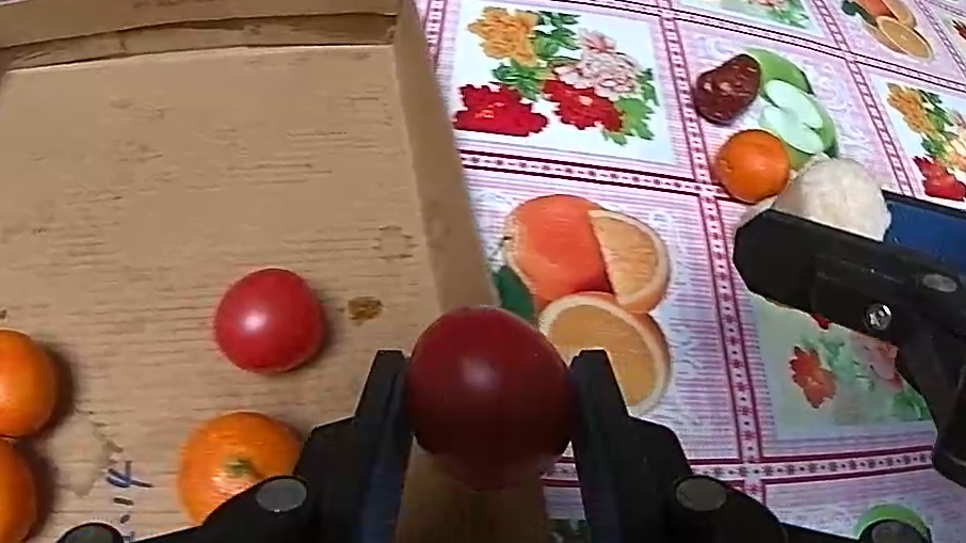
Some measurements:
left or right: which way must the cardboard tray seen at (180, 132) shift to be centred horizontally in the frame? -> right
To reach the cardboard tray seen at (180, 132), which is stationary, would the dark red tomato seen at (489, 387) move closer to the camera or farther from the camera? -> farther
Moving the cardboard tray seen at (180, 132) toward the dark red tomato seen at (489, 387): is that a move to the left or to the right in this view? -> right
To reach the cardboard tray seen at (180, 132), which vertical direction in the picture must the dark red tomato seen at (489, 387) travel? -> up
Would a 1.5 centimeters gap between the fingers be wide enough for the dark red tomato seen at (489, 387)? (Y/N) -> N.
